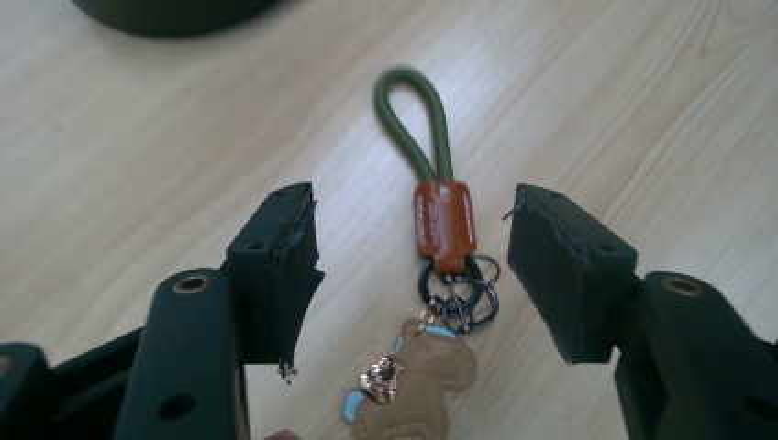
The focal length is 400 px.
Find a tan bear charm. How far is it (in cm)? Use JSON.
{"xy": [395, 407], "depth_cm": 15.8}
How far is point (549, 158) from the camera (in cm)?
19.3
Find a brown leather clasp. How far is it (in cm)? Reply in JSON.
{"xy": [441, 197], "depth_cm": 17.6}
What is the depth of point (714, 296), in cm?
7.0
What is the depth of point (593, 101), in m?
0.202
